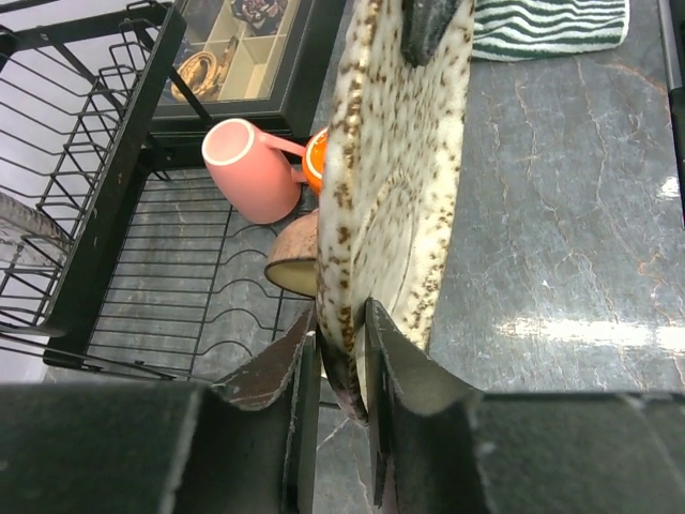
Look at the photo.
1. Is the pink mug at pixel (x=255, y=177) more than 200 mm wide, edge to edge?
No
2. Determine the distance from the speckled plate at pixel (x=396, y=131) to the pink mug at pixel (x=255, y=177). Give it in millimetres. Leave out the unit.
322
